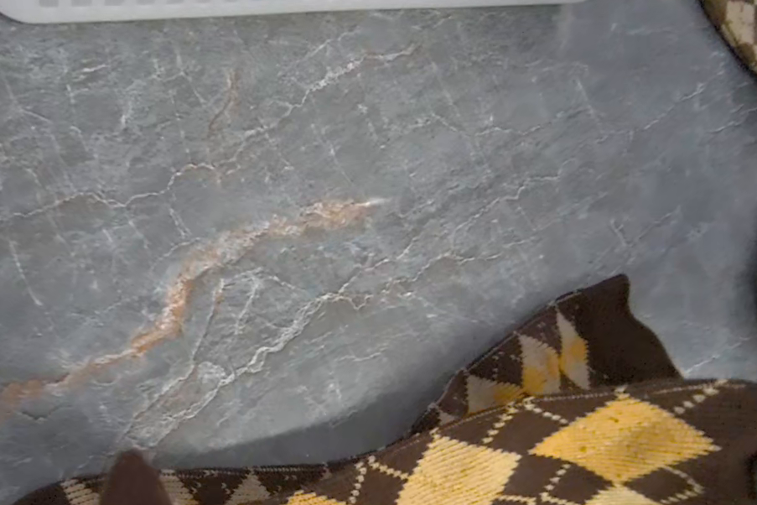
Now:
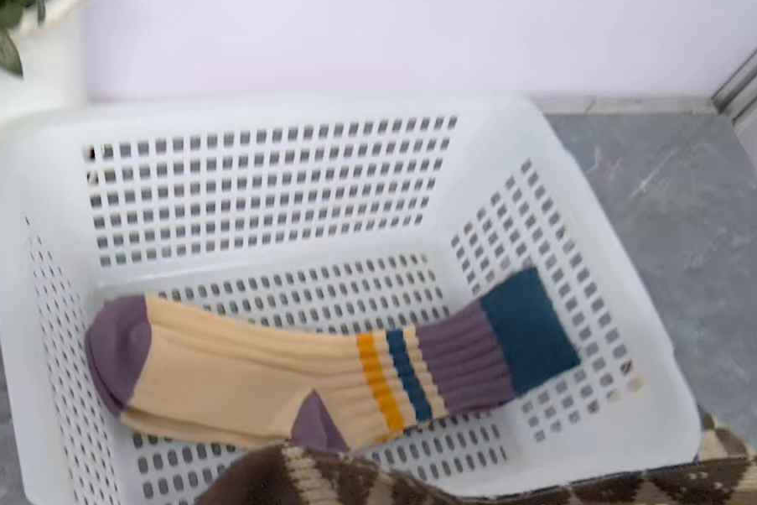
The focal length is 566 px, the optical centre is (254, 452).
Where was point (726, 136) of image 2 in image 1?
out of view
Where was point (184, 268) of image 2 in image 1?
out of view
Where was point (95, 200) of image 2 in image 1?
out of view
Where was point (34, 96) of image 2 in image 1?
out of view
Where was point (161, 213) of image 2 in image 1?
out of view
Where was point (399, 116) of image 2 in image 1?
out of view
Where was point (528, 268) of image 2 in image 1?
out of view
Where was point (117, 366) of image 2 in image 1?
out of view
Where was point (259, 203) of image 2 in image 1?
out of view
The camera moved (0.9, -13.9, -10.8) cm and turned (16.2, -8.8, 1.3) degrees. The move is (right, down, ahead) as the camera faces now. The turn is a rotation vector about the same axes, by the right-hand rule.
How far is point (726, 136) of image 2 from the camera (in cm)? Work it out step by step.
In image 1: out of view, so can't triangulate
Depth by eye ~ 58.1 cm
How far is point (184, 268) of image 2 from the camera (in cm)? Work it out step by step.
In image 1: out of view, so can't triangulate
Depth by eye ~ 40.2 cm
